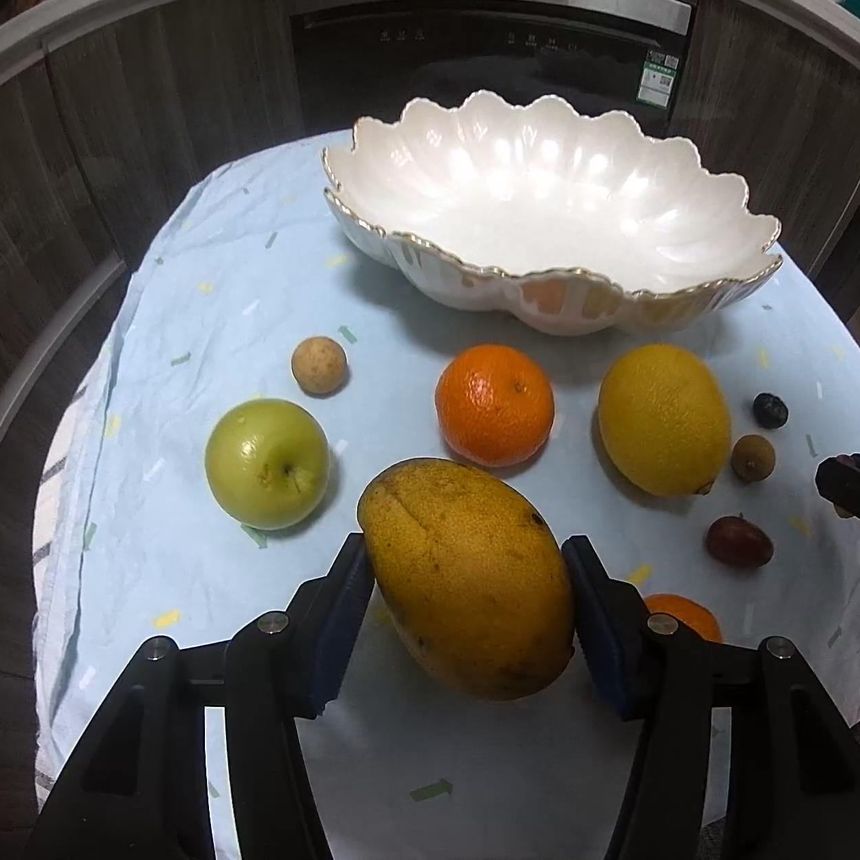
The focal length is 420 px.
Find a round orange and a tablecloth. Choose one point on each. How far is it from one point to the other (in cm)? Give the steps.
Round orange: pixel (496, 402), depth ~ 14.5 cm
Tablecloth: pixel (200, 326), depth ~ 20.8 cm
Gap across the image ~ 17.7 cm
Depth gap = 20.8 - 14.5 = 6.3 cm
Total distance = sqrt(gap across the image**2 + depth gap**2) = sqrt(17.7**2 + 6.3**2) = 18.8 cm
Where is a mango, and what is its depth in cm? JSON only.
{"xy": [464, 574], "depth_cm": 9.3}
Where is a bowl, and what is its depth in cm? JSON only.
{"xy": [541, 292], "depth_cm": 14.6}
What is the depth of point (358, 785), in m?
0.103
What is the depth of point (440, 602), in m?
0.091
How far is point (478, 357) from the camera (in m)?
0.153
